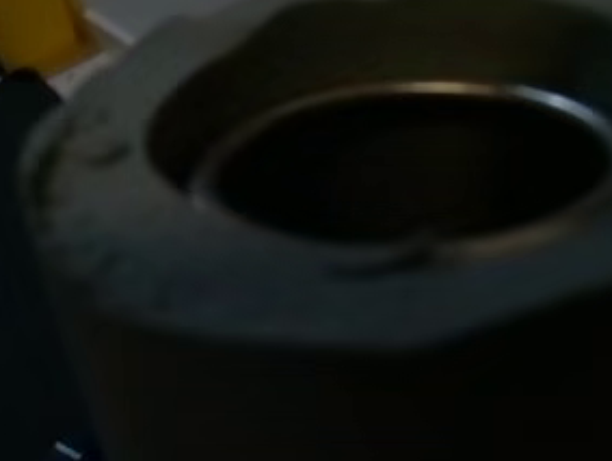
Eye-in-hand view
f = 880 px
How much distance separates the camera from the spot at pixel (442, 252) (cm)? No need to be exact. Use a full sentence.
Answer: Along the camera's viewing axis, the spot at pixel (442, 252) is 6 cm out.
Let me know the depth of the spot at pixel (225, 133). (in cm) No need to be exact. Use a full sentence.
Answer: Looking through the camera, the spot at pixel (225, 133) is about 8 cm away.
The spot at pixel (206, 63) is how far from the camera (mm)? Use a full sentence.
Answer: The spot at pixel (206, 63) has a depth from the camera of 80 mm.
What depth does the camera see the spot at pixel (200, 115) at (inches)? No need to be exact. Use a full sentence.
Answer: Along the camera's viewing axis, the spot at pixel (200, 115) is 3 in out.
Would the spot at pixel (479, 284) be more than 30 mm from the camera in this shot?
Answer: Yep
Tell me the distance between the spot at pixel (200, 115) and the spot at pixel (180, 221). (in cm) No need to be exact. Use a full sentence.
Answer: Measured in 3D, the distance from the spot at pixel (200, 115) to the spot at pixel (180, 221) is 2 cm.
